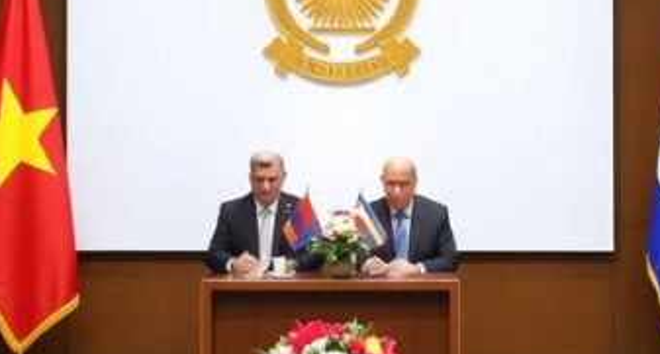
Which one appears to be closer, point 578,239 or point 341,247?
point 341,247

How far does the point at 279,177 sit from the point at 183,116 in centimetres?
133

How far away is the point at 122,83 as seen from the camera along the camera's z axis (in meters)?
8.40

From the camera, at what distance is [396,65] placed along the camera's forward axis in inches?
330

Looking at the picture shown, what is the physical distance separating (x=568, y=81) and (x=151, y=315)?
2658 mm

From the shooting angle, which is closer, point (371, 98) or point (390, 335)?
point (390, 335)

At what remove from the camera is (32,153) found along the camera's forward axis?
7.66 m

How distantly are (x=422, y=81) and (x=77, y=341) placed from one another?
241 centimetres

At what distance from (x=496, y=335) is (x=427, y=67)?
1.55 metres

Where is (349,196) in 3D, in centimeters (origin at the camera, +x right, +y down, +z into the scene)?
(11, 11, 836)

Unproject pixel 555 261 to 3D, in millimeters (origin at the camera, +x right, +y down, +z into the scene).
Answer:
(1253, 468, 8465)

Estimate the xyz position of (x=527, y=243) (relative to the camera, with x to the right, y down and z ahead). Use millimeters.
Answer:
(1095, 368, 8417)

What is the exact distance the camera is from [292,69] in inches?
330

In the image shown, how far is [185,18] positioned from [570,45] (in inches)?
84.3

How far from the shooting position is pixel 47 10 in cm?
850

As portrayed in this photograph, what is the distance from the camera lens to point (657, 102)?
8.51m

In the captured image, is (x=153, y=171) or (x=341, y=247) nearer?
(x=341, y=247)

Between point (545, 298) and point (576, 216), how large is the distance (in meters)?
0.49

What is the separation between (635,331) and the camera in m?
8.53

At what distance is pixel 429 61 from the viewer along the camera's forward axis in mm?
8396

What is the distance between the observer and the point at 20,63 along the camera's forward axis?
7.72m
